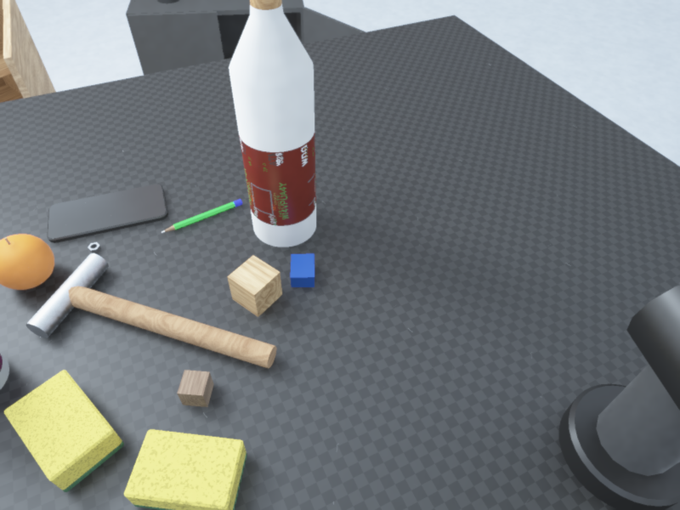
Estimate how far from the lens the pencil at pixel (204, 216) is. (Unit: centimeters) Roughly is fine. 69 centimeters
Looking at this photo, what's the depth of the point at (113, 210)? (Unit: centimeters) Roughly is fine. 69 centimeters
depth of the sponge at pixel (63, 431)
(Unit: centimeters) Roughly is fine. 45 centimeters
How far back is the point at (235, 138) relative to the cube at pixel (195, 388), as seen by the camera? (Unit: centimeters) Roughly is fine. 33 centimeters
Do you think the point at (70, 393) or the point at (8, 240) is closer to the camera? the point at (70, 393)
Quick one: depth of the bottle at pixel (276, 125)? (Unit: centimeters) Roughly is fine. 52 centimeters
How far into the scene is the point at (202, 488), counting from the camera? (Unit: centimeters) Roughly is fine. 42 centimeters
